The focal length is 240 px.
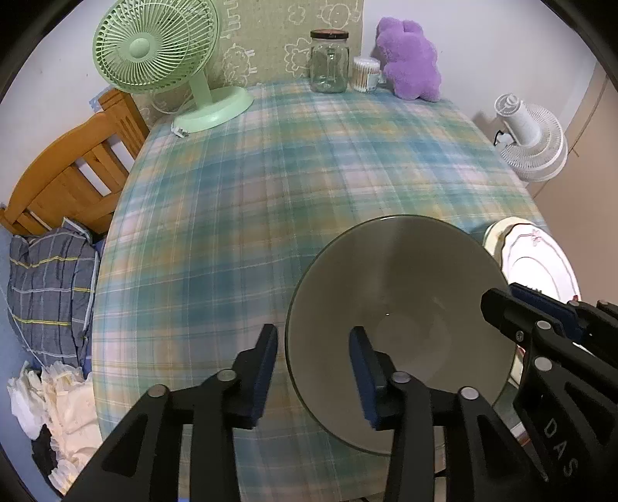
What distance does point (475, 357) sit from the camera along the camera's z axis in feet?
0.364

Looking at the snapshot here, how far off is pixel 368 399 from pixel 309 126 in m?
0.375

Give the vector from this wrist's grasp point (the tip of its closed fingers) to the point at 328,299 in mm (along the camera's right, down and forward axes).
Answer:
(10, -18, 2)

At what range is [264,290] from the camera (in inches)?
8.70

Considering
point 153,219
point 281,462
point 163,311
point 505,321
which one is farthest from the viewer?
point 153,219

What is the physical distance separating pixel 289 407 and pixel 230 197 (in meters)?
0.240

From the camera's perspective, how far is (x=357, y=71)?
0.346 m

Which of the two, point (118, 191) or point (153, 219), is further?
point (118, 191)

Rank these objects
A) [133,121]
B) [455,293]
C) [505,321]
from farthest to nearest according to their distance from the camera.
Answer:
1. [133,121]
2. [455,293]
3. [505,321]

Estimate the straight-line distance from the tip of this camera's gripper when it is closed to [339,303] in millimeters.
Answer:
23

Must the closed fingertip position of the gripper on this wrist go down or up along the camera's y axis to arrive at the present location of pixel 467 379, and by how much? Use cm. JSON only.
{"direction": "down", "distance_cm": 3.1}

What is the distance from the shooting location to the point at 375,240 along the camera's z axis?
0.132m

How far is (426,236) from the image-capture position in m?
0.125

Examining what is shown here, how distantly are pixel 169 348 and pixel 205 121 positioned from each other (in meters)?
0.377

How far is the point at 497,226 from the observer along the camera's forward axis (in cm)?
19.9

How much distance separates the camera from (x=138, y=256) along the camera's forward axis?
0.789ft

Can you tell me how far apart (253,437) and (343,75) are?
565 millimetres

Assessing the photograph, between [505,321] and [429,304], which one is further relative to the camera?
[429,304]

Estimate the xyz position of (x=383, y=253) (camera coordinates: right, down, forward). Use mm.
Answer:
(43, -9, 138)

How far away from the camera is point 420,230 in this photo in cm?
12.4

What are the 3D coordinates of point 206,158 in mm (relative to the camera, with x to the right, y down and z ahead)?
(-159, -169, 306)

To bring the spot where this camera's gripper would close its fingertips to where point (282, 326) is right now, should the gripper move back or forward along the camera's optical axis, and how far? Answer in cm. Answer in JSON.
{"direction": "forward", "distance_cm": 7.6}

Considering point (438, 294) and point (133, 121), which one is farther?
point (133, 121)

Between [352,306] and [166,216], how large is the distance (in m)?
0.262

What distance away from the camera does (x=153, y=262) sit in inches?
9.30

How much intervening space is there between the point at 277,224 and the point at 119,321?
0.223 metres

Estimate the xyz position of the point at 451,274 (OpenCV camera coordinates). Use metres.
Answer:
(0.086, 0.003, 0.128)
